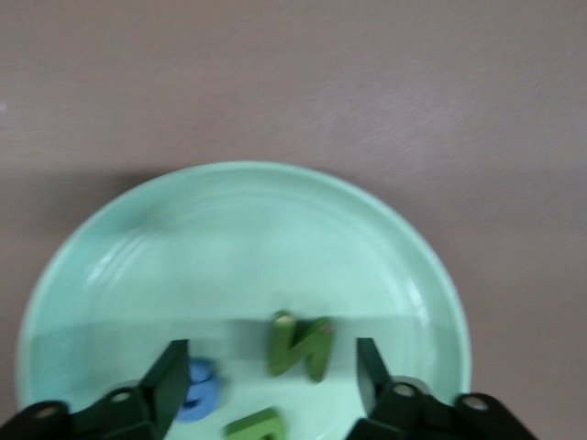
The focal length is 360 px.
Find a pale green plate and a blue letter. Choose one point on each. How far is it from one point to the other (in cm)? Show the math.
Pale green plate: pixel (239, 230), depth ≈ 16.5 cm
Blue letter: pixel (197, 389), depth ≈ 17.2 cm
Difference in the image plane ≈ 8.0 cm
Depth difference = 17.2 - 16.5 = 0.7 cm
Distance = sqrt(difference in the image plane^2 + depth difference^2) = sqrt(8.0^2 + 0.7^2) = 8.0 cm
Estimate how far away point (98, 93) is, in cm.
16.0
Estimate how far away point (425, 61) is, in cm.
16.1
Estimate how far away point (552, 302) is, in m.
0.181
